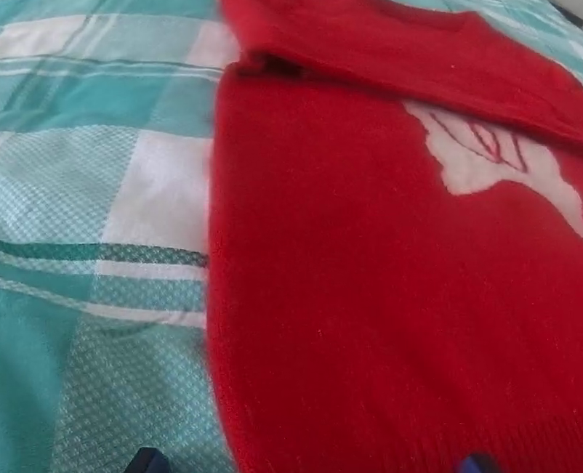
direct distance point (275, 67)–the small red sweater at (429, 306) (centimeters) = 18.5
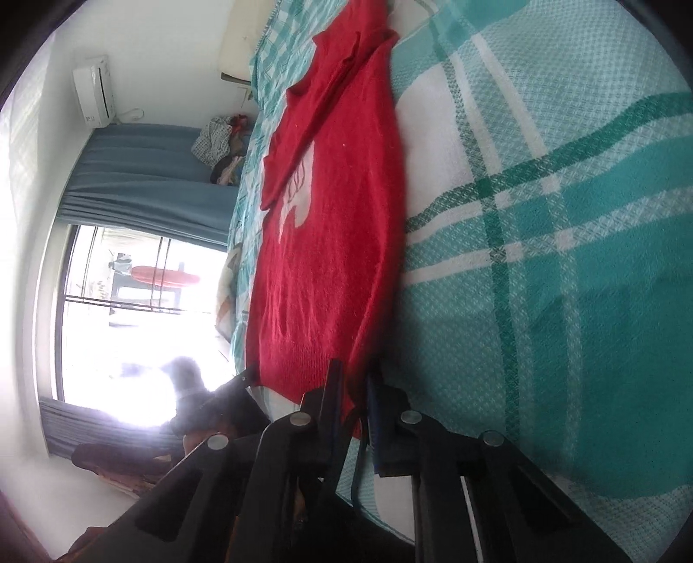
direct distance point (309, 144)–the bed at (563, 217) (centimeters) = 27.5
